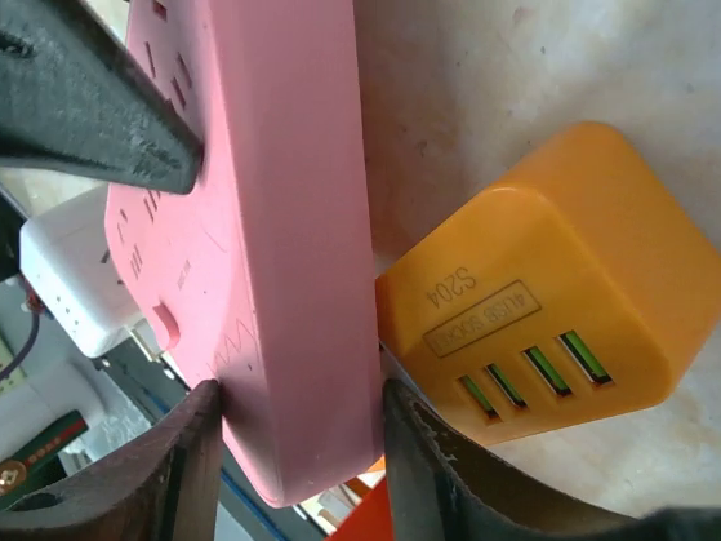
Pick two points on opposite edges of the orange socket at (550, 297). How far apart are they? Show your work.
Real size ≈ 4.7 cm
Opposite edges: (472, 200), (639, 408)
Size in the image = √((639 − 472)² + (408 − 200)²) = 267 px
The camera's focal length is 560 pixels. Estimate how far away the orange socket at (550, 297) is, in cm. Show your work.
Depth = focal length × real size ÷ size in the image = 560 × 4.7 ÷ 267 = 9.9 cm
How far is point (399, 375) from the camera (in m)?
0.14
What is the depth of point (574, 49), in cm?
10.4
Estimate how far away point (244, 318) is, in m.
0.11
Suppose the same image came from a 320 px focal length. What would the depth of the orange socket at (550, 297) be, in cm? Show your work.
Depth = focal length × real size ÷ size in the image = 320 × 4.7 ÷ 267 = 5.6 cm
